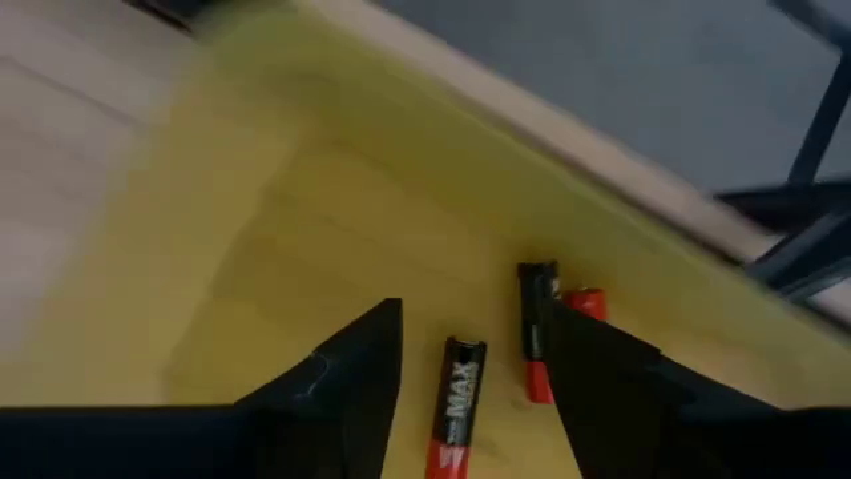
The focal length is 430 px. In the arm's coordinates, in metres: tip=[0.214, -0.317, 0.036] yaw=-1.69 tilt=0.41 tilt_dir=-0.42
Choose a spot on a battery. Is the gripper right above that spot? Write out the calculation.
Battery: at (462, 370)
Where the gripper would land: (440, 296)
Error right in the image: about 0.006 m
Error up in the image: about -0.023 m
Image right, in the arm's axes = (cos(yaw), sin(yaw)) = (cos(-1.69), sin(-1.69)) = (-0.119, -0.993)
Image up, in the arm's axes = (-sin(yaw), cos(yaw)) = (0.993, -0.119)
Move = error right * image right + error up * image up = 0.006 * (-0.119, -0.993) + (-0.023) * (0.993, -0.119) = (-0.024, -0.003) m
Goal = tip + move = (0.214, -0.317) + (-0.024, -0.003) = (0.190, -0.320) m
Length of the move = sqrt((-0.024)^2 + (-0.003)^2) = 0.024 m
Lined up (within 0.02 m)? 0.024 >= 0.02, so no
